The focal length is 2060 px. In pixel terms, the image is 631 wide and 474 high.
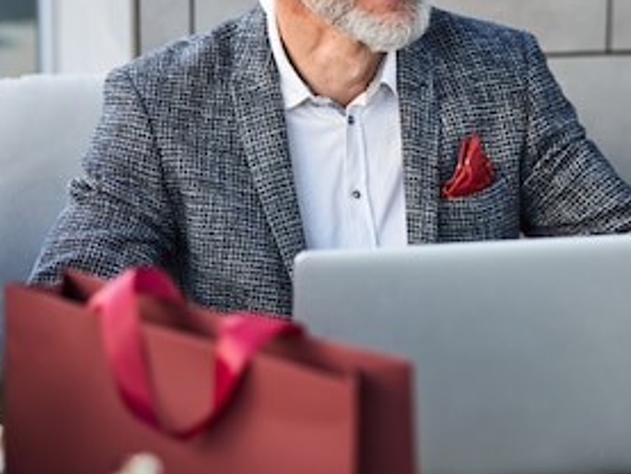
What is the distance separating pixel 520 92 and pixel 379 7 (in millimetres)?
257

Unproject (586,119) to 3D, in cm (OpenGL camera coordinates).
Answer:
(51, 22, -388)

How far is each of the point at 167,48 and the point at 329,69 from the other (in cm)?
22

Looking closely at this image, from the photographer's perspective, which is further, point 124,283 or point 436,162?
point 436,162

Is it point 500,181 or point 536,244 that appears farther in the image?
point 500,181

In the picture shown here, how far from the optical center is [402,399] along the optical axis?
60.9 inches

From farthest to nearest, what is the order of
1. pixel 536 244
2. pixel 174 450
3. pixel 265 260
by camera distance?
pixel 265 260 > pixel 536 244 > pixel 174 450

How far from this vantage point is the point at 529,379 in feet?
6.65

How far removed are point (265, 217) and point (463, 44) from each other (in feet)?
1.35

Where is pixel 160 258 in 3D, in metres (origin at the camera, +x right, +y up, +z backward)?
(-0.20, -0.03, -2.72)

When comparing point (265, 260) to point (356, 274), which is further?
point (265, 260)

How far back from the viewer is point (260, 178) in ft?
8.90

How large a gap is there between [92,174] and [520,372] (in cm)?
89

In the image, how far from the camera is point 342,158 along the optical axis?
281 centimetres

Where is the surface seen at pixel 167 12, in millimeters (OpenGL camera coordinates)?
(-262, 398, -3664)

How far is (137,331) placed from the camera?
168cm

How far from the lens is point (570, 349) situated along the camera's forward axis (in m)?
2.03

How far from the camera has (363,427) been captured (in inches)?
60.8

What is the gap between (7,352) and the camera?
1.84m

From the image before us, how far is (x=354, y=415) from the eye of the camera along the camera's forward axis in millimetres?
1528

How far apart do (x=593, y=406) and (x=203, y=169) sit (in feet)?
2.67

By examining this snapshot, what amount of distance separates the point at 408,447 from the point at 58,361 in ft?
1.23

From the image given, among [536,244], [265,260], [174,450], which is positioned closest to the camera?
[174,450]
